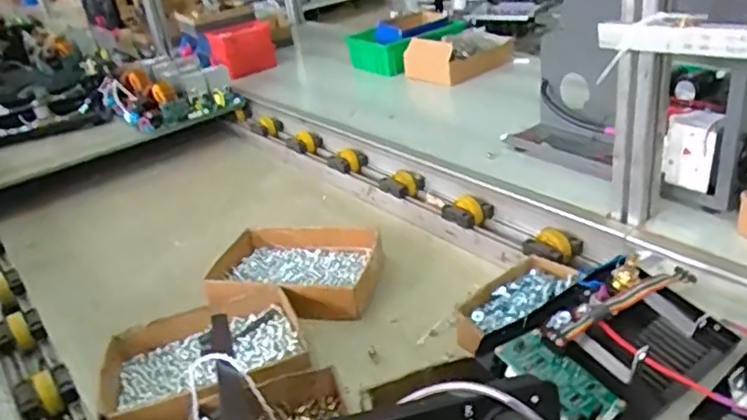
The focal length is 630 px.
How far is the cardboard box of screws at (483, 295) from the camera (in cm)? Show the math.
Endpoints: (458, 345), (556, 262)
Physical size: about 14.5 cm
Apparent size = sqrt((556 - 458)^2 + (345 - 262)^2) = 128 px
Distance = focal length * physical size / apparent size = 630 * 14.5 / 128 = 71.4 cm
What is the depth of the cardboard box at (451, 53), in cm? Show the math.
Endpoints: (404, 67), (514, 47)
Physical size: about 24.0 cm
Apparent size = sqrt((514 - 404)^2 + (67 - 47)^2) = 112 px
Distance = focal length * physical size / apparent size = 630 * 24.0 / 112 = 135.0 cm
